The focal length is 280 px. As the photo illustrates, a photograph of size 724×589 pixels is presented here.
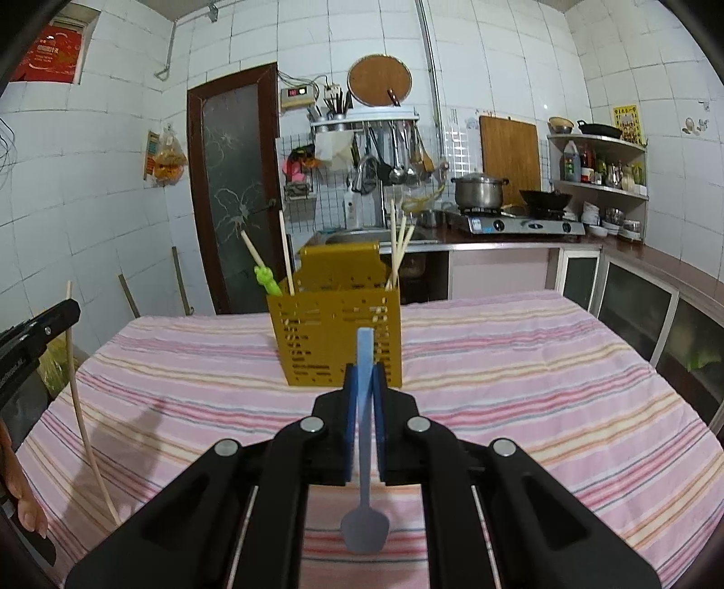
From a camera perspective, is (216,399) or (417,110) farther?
(417,110)

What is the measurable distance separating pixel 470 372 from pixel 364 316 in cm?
16.2

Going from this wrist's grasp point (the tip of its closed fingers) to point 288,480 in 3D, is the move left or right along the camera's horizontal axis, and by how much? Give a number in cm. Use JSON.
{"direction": "left", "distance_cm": 1.8}

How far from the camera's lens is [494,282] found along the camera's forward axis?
3.832ft

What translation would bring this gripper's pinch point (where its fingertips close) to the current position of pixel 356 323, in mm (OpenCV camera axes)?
(-8, -7, 180)

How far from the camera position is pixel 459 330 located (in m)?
0.43

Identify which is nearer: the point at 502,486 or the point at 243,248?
the point at 502,486

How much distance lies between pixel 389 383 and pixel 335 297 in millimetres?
131

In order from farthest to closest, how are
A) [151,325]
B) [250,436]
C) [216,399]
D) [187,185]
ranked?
1. [187,185]
2. [151,325]
3. [216,399]
4. [250,436]

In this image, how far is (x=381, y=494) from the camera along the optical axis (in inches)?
7.76

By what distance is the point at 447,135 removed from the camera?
1382mm

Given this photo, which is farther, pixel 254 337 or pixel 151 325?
pixel 151 325

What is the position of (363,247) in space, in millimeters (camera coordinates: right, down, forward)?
(0, -65, 359)

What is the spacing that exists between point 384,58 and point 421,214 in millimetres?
1014

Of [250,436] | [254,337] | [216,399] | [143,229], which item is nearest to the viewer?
[250,436]

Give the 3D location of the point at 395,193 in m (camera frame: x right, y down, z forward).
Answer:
(0.181, -0.581, 1.476)

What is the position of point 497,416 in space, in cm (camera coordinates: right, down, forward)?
(14.7, 13.0, 26.0)

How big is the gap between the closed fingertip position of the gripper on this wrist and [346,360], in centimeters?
20.5

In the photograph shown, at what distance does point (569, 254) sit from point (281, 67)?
6.298 ft

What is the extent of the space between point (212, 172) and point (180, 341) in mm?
1479

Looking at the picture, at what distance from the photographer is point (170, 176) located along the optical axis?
1378mm

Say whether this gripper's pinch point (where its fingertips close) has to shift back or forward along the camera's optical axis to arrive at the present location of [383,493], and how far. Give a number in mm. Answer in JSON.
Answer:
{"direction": "forward", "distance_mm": 70}

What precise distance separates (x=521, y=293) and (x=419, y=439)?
0.56 metres

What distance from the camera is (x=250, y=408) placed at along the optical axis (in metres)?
0.31

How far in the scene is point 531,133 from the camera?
1339 mm

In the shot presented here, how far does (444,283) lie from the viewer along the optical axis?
3.837 ft

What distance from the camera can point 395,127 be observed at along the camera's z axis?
4.372ft
